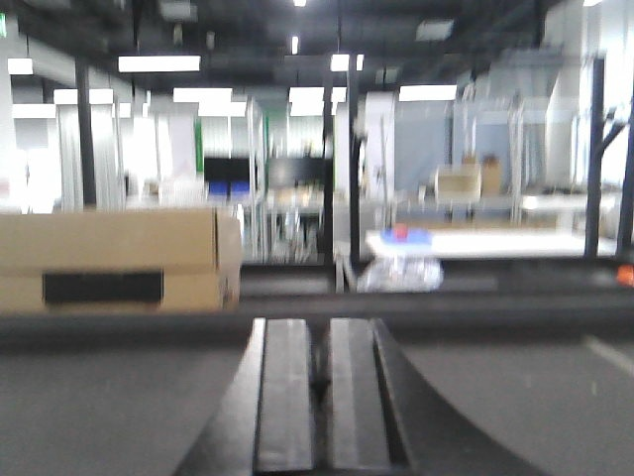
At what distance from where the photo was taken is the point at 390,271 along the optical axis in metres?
1.764

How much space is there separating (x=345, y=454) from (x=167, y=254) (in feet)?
3.188

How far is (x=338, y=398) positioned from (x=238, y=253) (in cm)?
110.6

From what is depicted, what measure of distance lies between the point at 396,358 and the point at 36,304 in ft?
3.576

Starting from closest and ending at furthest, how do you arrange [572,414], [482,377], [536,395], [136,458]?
1. [136,458]
2. [572,414]
3. [536,395]
4. [482,377]

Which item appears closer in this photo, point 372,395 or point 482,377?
point 372,395

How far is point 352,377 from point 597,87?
2.131 meters

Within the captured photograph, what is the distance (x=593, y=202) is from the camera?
1.898 meters

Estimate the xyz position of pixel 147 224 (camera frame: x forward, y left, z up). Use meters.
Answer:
(0.995, 0.341, -0.005)

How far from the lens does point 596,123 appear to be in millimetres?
1922

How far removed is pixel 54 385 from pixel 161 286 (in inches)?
10.01

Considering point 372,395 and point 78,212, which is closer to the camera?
point 372,395

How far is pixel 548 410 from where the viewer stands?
734 millimetres

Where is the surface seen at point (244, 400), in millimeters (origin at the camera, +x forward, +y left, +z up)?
(84, 12, -30)

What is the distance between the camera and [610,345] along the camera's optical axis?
0.954m

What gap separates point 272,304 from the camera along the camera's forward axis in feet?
3.575

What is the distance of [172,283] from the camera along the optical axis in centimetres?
100.3

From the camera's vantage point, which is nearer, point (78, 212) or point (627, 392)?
point (627, 392)

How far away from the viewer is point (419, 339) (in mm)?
987

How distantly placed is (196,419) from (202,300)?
31.3cm

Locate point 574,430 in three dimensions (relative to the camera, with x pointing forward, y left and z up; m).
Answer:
(0.682, -0.357, -0.288)

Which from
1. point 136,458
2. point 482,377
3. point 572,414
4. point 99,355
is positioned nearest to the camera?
point 136,458

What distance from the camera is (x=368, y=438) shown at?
3.04 inches
